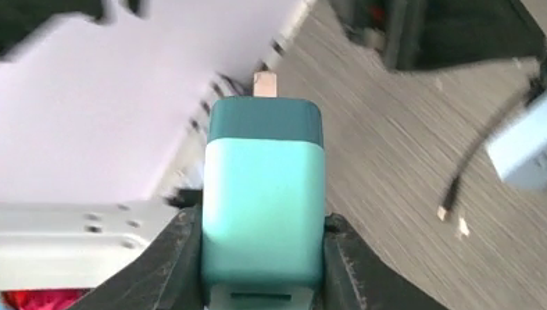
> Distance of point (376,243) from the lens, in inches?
19.9 inches
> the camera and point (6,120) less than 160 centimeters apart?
yes
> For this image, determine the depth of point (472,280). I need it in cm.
42.7 centimeters
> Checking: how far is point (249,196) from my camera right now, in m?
0.127 meters
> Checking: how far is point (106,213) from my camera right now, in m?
0.448 meters
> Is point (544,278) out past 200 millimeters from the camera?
yes
